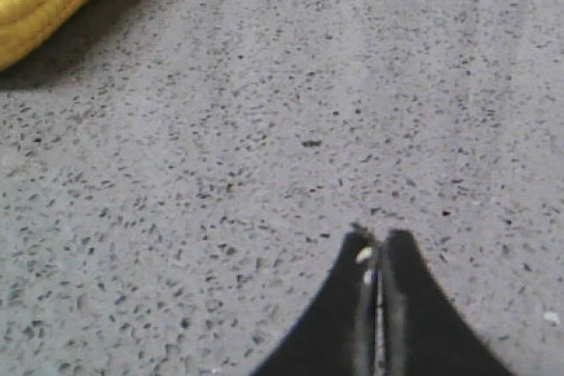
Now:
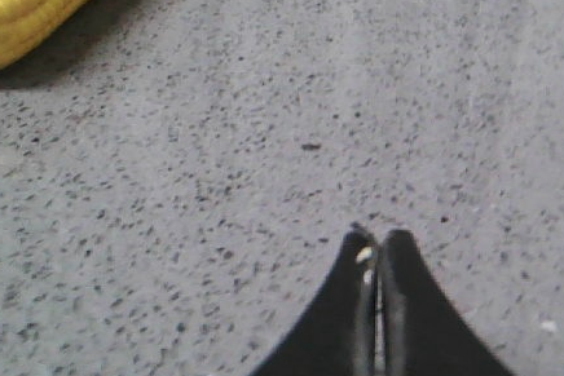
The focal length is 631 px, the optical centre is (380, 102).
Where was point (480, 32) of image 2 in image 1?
[479, 28]
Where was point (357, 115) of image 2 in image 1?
[357, 112]
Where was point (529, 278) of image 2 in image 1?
[531, 270]
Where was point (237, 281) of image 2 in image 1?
[240, 276]
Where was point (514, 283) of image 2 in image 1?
[516, 275]
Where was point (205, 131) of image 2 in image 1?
[205, 129]
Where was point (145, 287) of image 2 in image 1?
[149, 284]
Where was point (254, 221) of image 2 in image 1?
[255, 217]
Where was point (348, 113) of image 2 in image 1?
[348, 109]
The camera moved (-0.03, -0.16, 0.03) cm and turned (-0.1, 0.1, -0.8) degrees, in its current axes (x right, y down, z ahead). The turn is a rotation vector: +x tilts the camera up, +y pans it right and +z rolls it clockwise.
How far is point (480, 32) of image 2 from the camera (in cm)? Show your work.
Same point in image 1: (479, 28)
Lens distortion: small
Without the rotation = (479, 28) rotated by (0.1, -0.1, 0.8) degrees = (479, 28)
Shift in y = 28 - 32 = -4 px, too small to triangulate
Depth: about 26.6 cm
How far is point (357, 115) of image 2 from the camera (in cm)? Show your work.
Same point in image 1: (357, 112)
Lens distortion: small
Without the rotation = (357, 112) rotated by (0.1, -0.1, 0.8) degrees = (356, 111)
Shift in y = 111 - 115 = -4 px, too small to triangulate
Depth: about 21.7 cm
